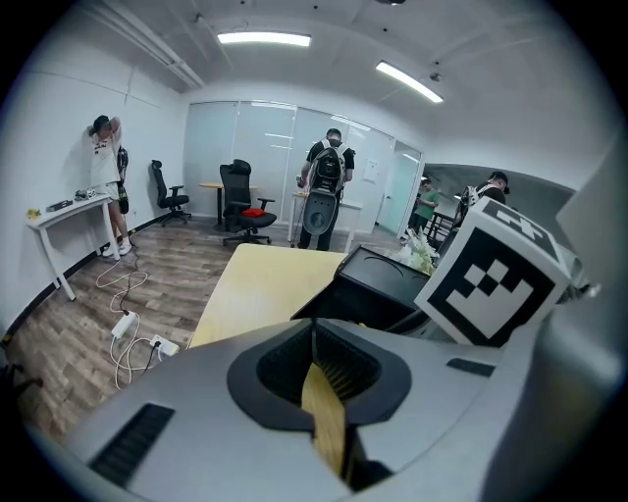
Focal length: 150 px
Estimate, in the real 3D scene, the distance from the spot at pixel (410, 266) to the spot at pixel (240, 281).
0.37 meters.
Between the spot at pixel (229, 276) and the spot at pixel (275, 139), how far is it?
2.92 meters.
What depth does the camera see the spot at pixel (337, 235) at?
2.85 meters.
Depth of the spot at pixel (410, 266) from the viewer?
0.32 meters.
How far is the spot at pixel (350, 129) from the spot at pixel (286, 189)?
1.75 meters.
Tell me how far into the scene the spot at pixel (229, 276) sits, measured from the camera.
0.25 meters.
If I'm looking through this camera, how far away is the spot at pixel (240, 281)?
0.24 meters.
